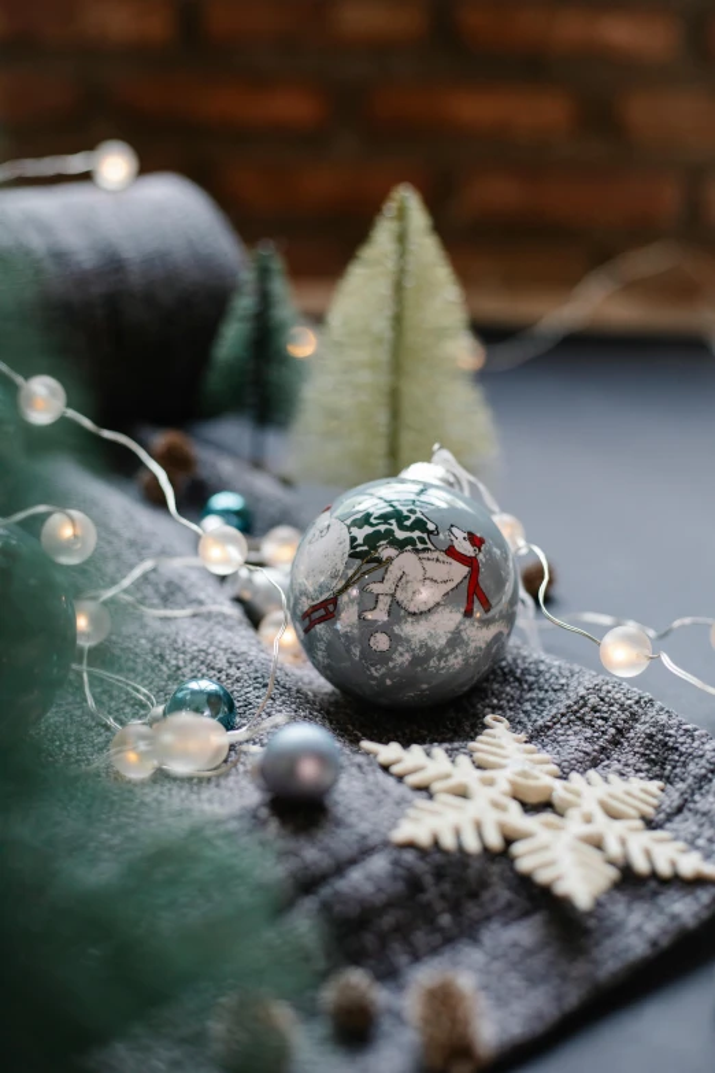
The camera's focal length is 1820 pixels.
How far back from the lens is point 206,910?

52.0 cm

Distance of the blue bead at 300,762 from camera < 33 cm?

nope

How much distance lies between the glass ornament at 403,591 and the pine cone at 352,1002, point to point?

15.0 cm

